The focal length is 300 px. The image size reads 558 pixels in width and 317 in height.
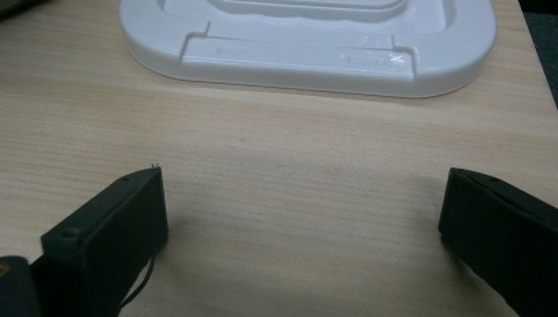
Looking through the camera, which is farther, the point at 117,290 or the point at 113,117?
the point at 113,117

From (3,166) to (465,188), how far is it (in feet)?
0.51

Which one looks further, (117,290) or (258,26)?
(258,26)

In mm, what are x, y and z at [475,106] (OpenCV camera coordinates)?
(81, -22, 124)

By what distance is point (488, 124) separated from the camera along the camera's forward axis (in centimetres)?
12.0

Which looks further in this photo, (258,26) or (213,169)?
(258,26)

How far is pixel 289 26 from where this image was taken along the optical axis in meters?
0.14

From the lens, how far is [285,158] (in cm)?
11.2

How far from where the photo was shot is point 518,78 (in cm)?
13.1

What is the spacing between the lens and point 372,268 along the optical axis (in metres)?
0.09

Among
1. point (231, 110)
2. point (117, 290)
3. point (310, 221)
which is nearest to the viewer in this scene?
point (117, 290)

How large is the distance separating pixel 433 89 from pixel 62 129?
15.1 cm

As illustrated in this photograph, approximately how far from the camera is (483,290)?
9.1 centimetres

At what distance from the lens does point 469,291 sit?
91mm

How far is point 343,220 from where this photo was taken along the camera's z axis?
0.10 m

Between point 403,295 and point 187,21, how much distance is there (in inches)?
5.29

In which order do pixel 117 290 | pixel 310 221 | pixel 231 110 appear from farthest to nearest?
pixel 231 110 > pixel 310 221 > pixel 117 290

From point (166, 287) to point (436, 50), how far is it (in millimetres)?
133

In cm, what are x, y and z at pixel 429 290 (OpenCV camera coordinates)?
(4.6, 4.0, 9.1)

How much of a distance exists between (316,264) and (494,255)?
0.05 meters

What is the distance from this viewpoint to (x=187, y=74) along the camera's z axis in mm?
127

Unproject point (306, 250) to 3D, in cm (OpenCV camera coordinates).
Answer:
(0.9, 3.0, 9.6)

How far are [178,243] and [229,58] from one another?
0.07 metres
